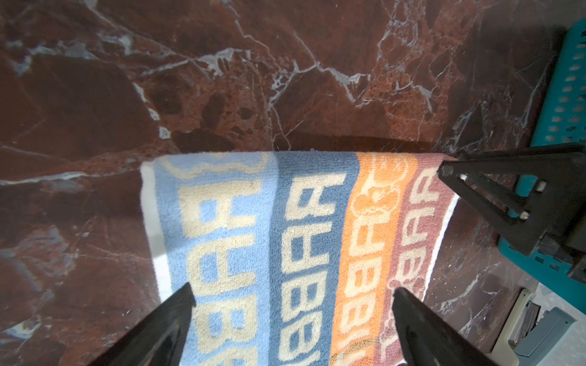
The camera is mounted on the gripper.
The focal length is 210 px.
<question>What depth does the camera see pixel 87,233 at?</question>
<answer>About 10.8cm.</answer>
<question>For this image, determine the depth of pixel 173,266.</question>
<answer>I'd estimate 11.9cm.</answer>
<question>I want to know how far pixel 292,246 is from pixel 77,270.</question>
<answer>Roughly 12.2cm.</answer>
